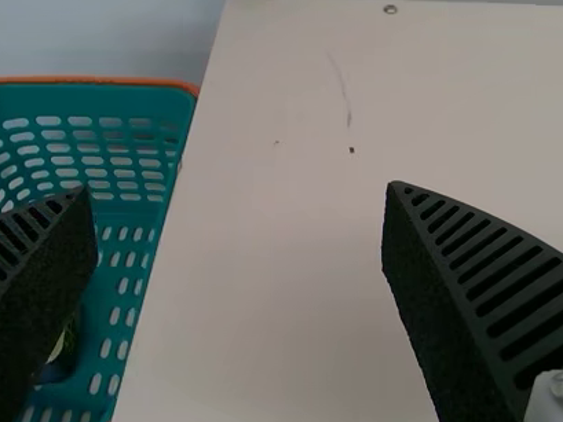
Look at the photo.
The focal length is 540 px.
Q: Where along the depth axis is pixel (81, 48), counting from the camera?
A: 0.66m or so.
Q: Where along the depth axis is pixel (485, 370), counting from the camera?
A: 0.08m or so.
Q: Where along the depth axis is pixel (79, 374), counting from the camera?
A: 0.48m or so.
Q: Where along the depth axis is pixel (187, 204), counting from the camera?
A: 0.38m or so.
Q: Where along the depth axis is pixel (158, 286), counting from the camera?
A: 0.34m or so.
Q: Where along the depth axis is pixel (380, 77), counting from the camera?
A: 0.47m or so.
